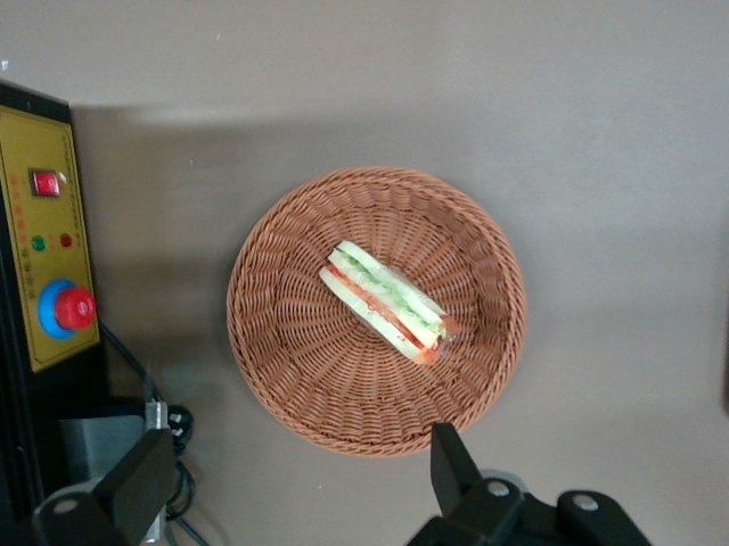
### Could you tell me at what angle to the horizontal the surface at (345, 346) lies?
4°

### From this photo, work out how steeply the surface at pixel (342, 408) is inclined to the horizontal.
54°

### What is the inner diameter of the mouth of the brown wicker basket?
28 cm

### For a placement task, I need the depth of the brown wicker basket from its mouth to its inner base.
4 cm

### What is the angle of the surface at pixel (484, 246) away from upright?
26°

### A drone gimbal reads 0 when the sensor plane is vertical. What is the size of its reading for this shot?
81°

